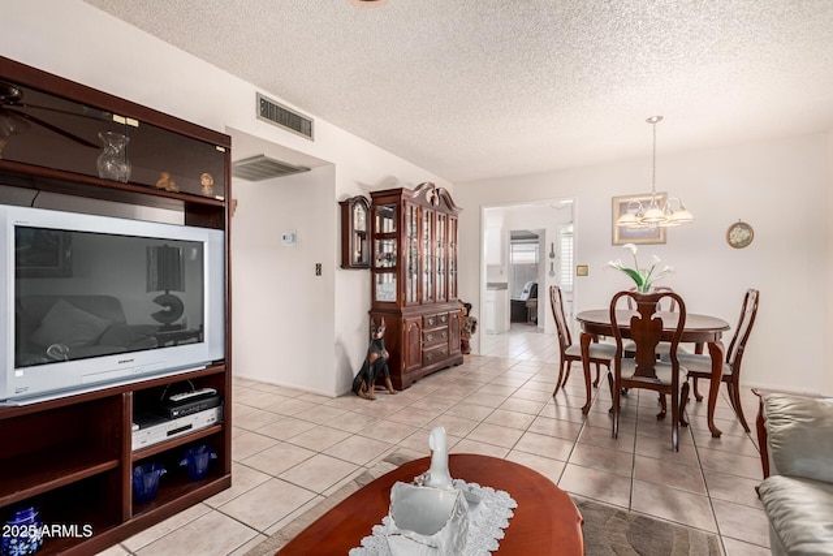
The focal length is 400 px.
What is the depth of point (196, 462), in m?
2.127
